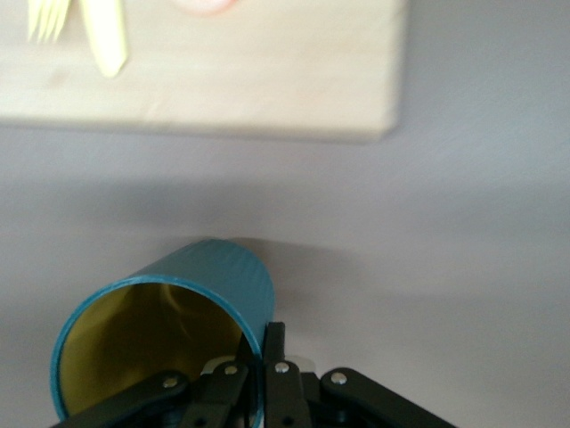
Question: Please report the distance between the lens and point column 499, row 408. (in cm) Number only.
Answer: 23.1

Question: Please report the distance between the lens and point column 534, row 355. (in cm) Number only.
Answer: 22.4

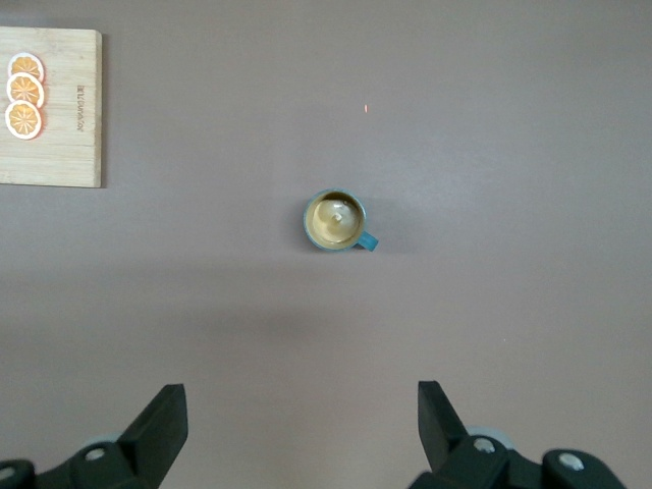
Question: Please report the distance between the lens and point column 576, row 174. (in cm) Number only.
Answer: 58.0

Question: Please report the distance between the lens and point column 630, row 235. (in cm) Number only.
Answer: 58.2

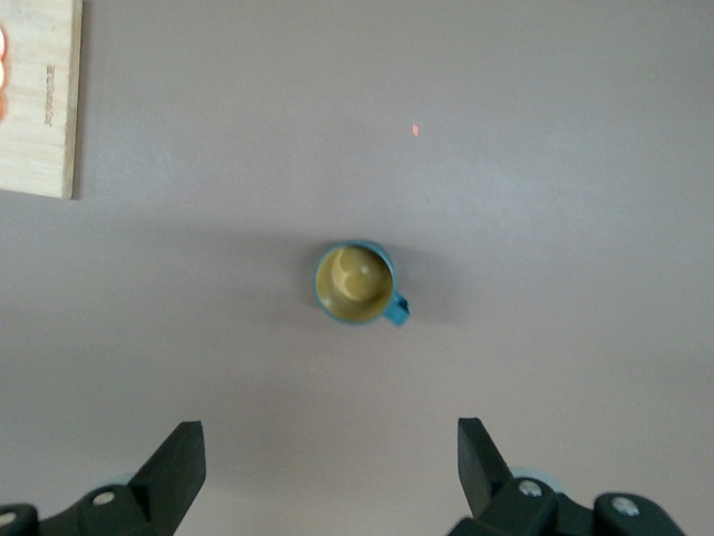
Question: Please report the distance between the lens and point column 615, row 113. (in cm) Number only.
Answer: 46.2

Question: Please report the distance between the lens and point column 298, row 208. (in cm) Number only.
Answer: 51.3

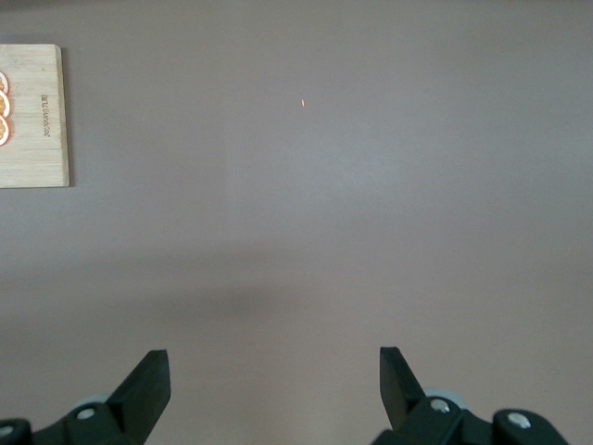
Question: Please report the distance between the lens and point column 121, row 358. (in cm) Number only.
Answer: 65.1

Question: Please report the distance between the lens and point column 305, row 231. (in cm) Number only.
Answer: 64.1

